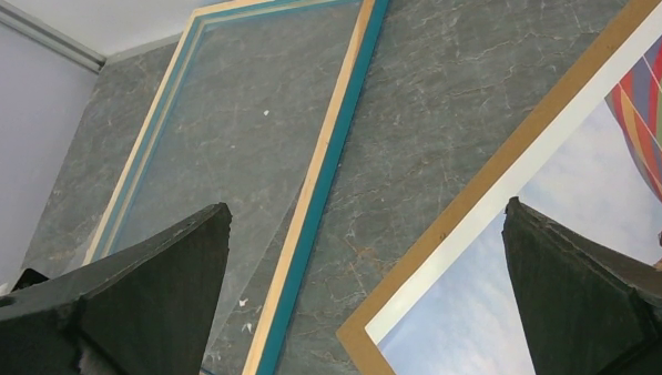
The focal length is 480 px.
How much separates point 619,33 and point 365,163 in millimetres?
221

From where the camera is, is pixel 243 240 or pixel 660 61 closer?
pixel 660 61

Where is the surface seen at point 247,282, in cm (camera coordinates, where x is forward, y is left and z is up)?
(46.1, 7.6, -8.8)

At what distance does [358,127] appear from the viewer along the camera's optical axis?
441 millimetres

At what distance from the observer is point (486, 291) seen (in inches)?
12.43

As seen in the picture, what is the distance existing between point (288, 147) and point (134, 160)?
273 millimetres

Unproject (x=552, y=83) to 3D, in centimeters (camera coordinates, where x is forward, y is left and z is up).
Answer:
(33.8, -16.4, 7.7)

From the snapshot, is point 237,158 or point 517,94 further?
point 237,158

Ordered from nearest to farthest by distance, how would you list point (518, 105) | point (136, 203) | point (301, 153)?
point (518, 105), point (301, 153), point (136, 203)

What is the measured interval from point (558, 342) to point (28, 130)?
0.932 meters

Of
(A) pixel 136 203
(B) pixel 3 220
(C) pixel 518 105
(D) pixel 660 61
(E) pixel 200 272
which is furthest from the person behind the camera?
(B) pixel 3 220

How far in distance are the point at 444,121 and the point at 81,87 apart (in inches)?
30.02

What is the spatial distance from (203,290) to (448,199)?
0.858ft

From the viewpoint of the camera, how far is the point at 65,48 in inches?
33.96

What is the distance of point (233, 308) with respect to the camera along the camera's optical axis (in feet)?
1.511

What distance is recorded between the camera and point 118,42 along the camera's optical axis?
838 mm

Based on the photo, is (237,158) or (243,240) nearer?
(243,240)

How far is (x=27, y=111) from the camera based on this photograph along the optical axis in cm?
83.9

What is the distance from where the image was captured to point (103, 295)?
84 millimetres

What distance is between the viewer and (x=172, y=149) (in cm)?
62.2

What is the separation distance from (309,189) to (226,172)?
14.6cm

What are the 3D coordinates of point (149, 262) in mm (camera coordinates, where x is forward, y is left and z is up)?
(100, 36, -15)

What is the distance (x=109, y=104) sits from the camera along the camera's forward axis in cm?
78.7
